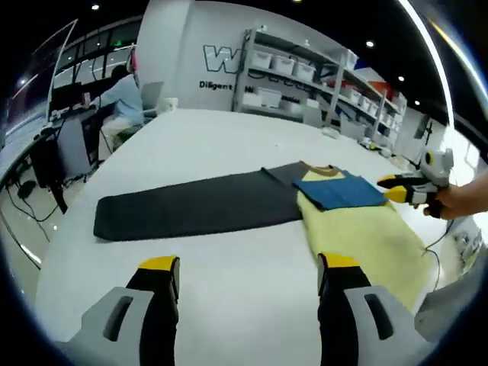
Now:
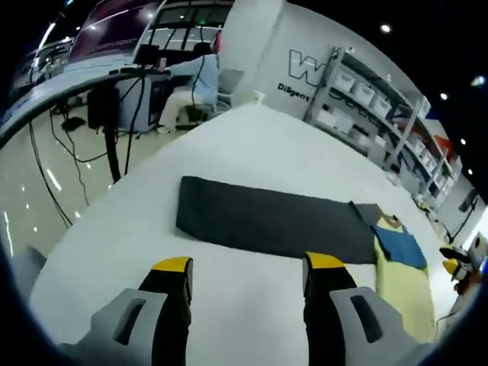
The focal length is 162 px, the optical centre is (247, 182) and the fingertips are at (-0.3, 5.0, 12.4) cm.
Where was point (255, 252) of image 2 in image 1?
[165, 237]
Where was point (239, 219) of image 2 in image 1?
[142, 217]
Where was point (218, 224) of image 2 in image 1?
[126, 225]
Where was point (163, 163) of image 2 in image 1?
[89, 195]
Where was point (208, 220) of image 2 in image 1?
[119, 225]
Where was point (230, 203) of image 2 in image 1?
[136, 206]
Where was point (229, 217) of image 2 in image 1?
[134, 218]
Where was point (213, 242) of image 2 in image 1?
[126, 239]
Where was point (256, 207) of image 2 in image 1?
[157, 203]
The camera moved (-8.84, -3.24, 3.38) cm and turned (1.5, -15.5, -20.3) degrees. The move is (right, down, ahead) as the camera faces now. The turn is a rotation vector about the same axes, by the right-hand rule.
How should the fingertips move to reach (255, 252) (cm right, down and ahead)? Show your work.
In image 1: (165, 237)
Lens distortion: too large to triangulate
Depth ≈ 15.3 cm
Right of the camera ≈ 0.9 cm
Down from the camera ≈ 7.1 cm
From the fingertips = (right, down, depth) - fingertips = (0.9, 7.1, 15.3) - (-0.3, 5.0, 12.4) = (1.2, 2.1, 2.9) cm
Between the fingers? no
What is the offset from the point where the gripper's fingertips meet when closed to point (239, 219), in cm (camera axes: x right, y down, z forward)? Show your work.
In image 1: (142, 217)
Lens distortion: too large to triangulate
Depth ≈ 17.8 cm
Right of the camera = (x - centre x) · depth / focal length = (239 - 247) · 17.8 / 162 = -0.9 cm
Down from the camera = (y - centre y) · depth / focal length = (219 - 182) · 17.8 / 162 = 4.1 cm
From the fingertips = (right, down, depth) - fingertips = (-0.9, 4.1, 17.8) - (-0.3, 5.0, 12.4) = (-0.6, -0.9, 5.4) cm
Between the fingers? no
